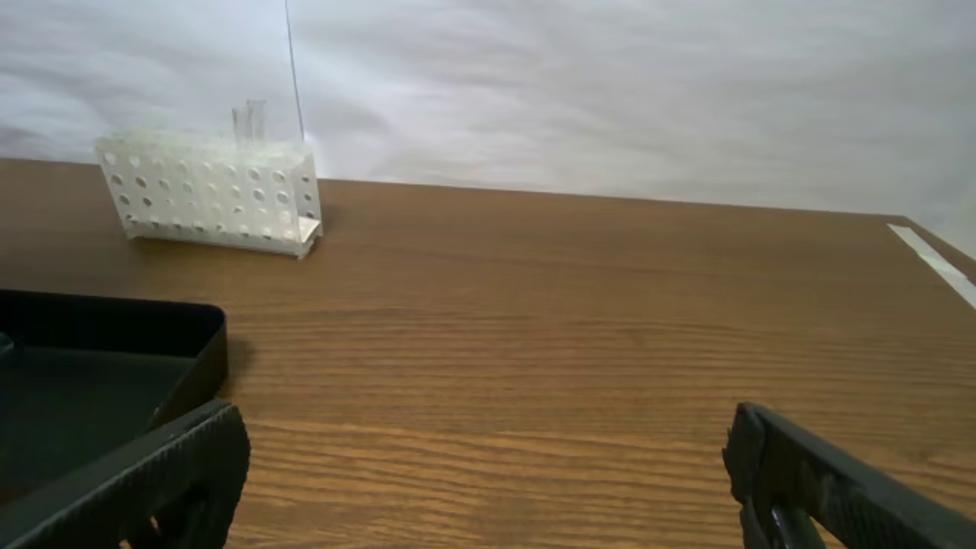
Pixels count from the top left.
**how far forward must the claw go to be level with the black tray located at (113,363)
Use cm. No need to be exact.**
19 centimetres.

**What lateral correction lines the TCP up with the black tray? Use cm. No need to be exact.**
26 centimetres left.

